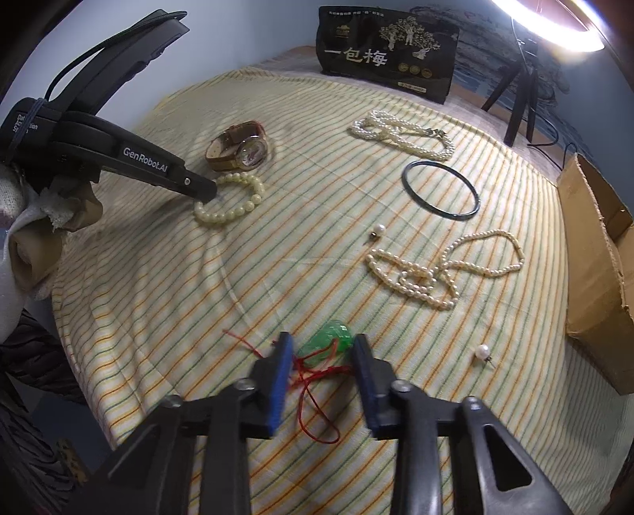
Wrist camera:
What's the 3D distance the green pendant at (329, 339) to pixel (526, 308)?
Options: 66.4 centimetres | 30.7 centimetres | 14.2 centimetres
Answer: 14.2 centimetres
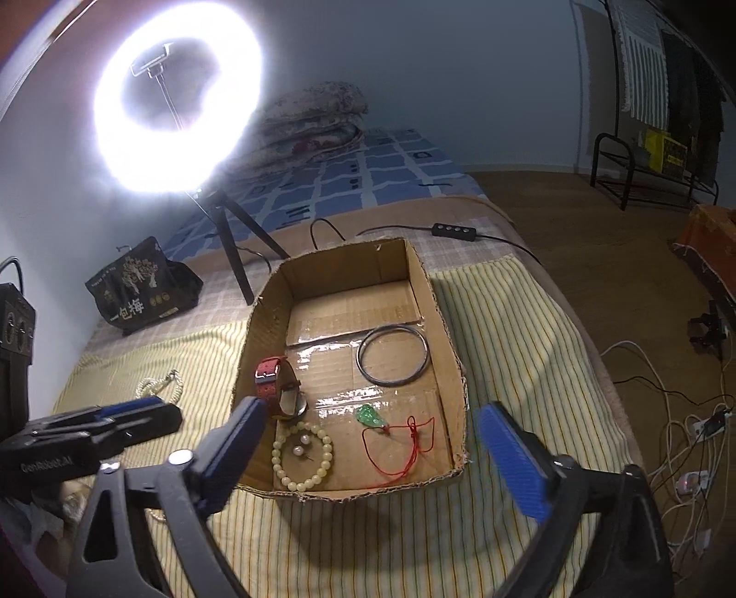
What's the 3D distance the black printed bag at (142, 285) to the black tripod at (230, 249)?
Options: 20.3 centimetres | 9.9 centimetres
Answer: 20.3 centimetres
